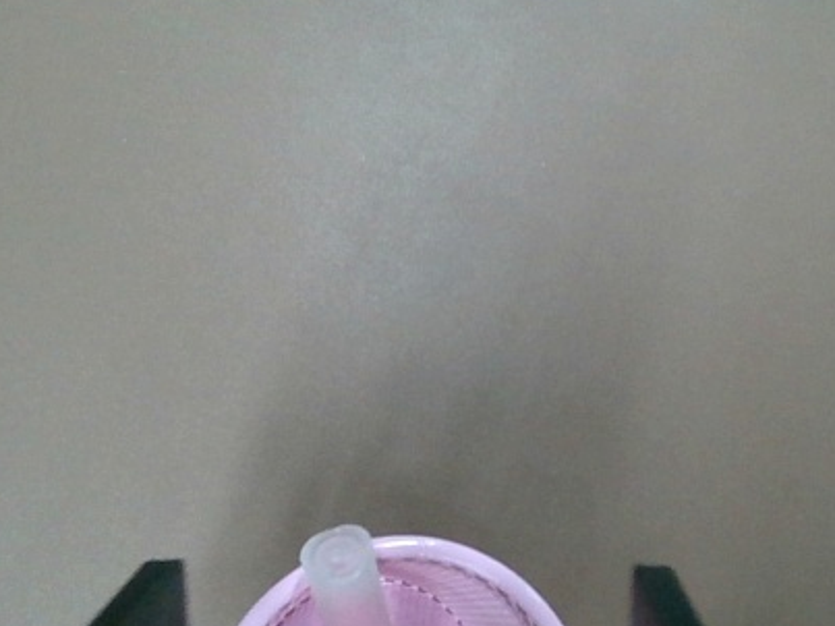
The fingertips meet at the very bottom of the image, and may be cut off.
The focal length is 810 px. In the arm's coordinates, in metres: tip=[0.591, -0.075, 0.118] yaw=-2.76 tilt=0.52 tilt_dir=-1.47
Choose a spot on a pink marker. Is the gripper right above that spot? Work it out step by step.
Pink marker: at (340, 564)
Where the gripper would land: (403, 622)
Gap right in the image ≈ -0.015 m
Gap up in the image ≈ 0.010 m
Image right, in the arm's axes = (cos(yaw), sin(yaw)) = (cos(-2.76), sin(-2.76)) = (-0.928, -0.372)
Image up, in the arm's axes = (-sin(yaw), cos(yaw)) = (0.372, -0.928)
Move = gap right × image right + gap up × image up = -0.015 × (-0.928, -0.372) + 0.010 × (0.372, -0.928) = (0.018, -0.004) m
Goal = tip + move = (0.591, -0.075) + (0.018, -0.004) = (0.609, -0.079) m
Distance to move = √(0.018² + (-0.004)²) = 0.018 m
Lined up (within 0.02 m)? 0.018 < 0.02, so yes
